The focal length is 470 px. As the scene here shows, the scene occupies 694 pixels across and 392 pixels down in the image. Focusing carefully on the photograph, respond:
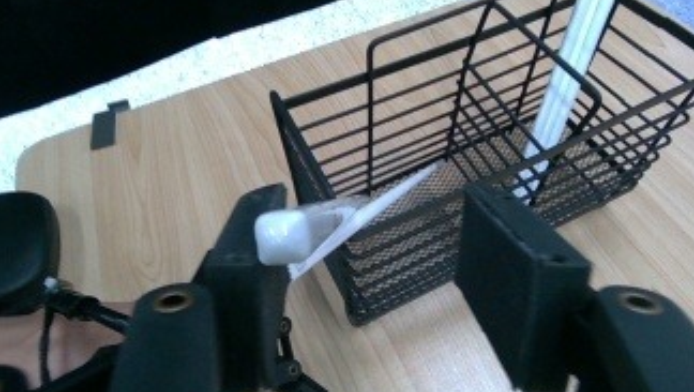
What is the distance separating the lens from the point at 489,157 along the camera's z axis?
1.149 ft

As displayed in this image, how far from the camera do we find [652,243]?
30.6cm

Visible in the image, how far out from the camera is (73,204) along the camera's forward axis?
36.2 centimetres

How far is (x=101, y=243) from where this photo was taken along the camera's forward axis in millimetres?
339

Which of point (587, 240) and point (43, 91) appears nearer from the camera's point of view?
point (587, 240)

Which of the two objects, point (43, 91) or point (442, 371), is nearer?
point (442, 371)

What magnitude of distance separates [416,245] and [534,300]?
22.8 centimetres

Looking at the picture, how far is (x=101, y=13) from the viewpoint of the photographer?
1.042 metres

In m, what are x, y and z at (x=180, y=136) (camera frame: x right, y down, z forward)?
(-0.143, -0.052, 0.396)

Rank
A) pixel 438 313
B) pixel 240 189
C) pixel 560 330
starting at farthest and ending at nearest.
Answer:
1. pixel 240 189
2. pixel 438 313
3. pixel 560 330

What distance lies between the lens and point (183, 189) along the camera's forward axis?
0.362m

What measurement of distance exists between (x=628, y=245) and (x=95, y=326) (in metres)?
0.312

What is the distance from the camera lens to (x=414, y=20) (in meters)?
0.464

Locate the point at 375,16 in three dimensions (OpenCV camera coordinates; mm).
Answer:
(92, -577, 1491)

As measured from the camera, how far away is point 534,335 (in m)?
0.078

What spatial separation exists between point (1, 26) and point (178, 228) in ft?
3.098

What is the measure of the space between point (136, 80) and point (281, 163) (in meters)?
1.263
